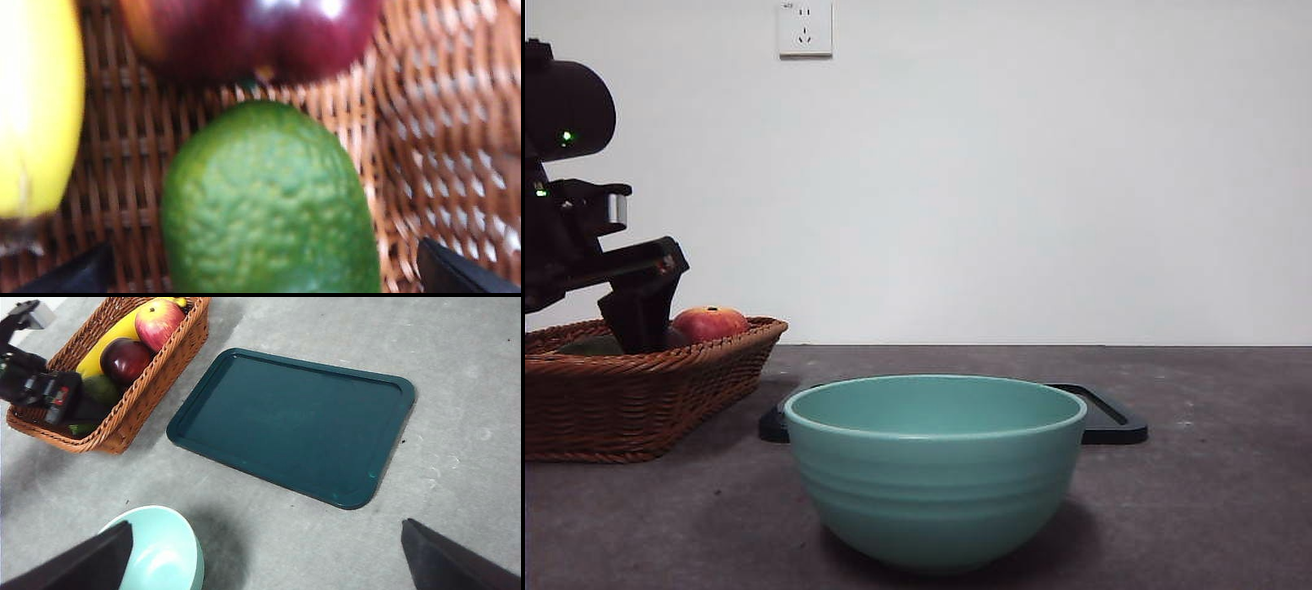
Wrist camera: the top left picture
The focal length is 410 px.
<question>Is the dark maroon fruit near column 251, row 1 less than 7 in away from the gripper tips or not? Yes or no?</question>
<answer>Yes</answer>
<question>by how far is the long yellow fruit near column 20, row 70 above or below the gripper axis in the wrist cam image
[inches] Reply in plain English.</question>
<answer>In the gripper's frame, the long yellow fruit near column 20, row 70 sits relative to its pointing line, up or down, at 2.2 in up.</answer>
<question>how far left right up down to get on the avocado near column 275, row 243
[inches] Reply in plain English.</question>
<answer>For a straight-on approach to the avocado near column 275, row 243, shift the end effector 0.0 in right and 0.8 in up.</answer>
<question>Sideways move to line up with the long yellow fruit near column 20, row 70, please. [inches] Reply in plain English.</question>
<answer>With respect to the gripper tips, the lateral displacement of the long yellow fruit near column 20, row 70 is 2.1 in left.</answer>
